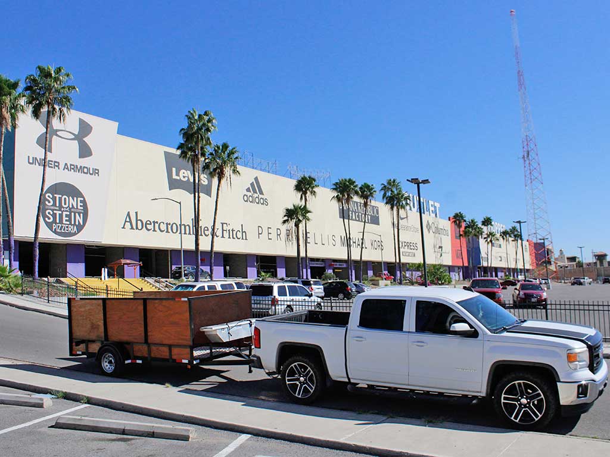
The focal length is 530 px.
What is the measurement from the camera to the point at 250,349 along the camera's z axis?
11.0 meters

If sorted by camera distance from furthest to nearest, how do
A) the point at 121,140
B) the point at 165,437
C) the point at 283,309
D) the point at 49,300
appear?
the point at 121,140, the point at 49,300, the point at 283,309, the point at 165,437

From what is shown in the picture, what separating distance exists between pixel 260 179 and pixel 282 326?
6116 centimetres

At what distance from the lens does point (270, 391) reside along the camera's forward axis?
32.0 feet

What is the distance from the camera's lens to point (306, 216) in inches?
2719

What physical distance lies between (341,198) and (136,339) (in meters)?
63.7

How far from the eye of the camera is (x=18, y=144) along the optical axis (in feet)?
137

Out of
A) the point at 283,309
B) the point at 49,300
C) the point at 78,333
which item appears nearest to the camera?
the point at 78,333

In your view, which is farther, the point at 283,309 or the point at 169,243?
the point at 169,243

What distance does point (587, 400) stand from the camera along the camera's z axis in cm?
668

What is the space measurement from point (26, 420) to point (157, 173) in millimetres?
48653

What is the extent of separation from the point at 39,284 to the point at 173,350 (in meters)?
26.3

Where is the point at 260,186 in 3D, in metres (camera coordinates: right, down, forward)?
(-5.91, -5.48, 69.00)

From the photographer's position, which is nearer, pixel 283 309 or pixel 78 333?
pixel 78 333

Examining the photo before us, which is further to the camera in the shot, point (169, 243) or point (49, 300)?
point (169, 243)

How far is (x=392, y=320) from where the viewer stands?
313 inches

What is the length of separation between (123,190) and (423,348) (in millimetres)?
47615

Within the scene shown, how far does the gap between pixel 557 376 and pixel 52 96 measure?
4082 centimetres

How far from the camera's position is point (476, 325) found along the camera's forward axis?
24.0 ft

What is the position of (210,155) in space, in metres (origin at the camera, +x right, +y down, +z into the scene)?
(-8.96, -6.95, 49.84)

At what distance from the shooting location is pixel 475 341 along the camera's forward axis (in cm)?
724

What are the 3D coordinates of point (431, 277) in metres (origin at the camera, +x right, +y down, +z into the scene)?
(18.75, 7.24, 77.81)

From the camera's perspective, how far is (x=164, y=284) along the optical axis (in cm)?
4953
